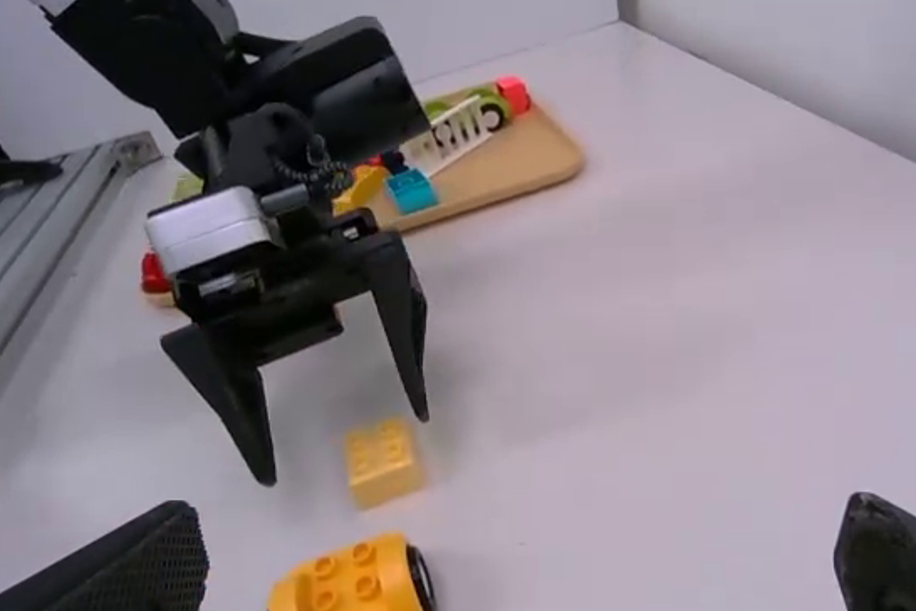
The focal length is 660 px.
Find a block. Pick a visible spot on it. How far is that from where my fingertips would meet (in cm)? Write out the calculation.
Where the fingertips would meet: pixel (518, 534), depth ≈ 9.5 cm
Block: pixel (379, 452), depth ≈ 31.8 cm
Forward = object depth - fingertip depth = 31.8 - 9.5 = 22.3 cm
Right of the fingertips ≈ -6.5 cm
Down from the fingertips ≈ 4.2 cm
Straight-line distance = sqrt(forward^2 + right^2 + down^2) = sqrt(22.3^2 + (-6.5)^2 + 4.2^2) = 23.6 cm
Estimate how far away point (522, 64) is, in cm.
83.1
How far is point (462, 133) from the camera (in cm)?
62.4
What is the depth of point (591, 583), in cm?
26.6
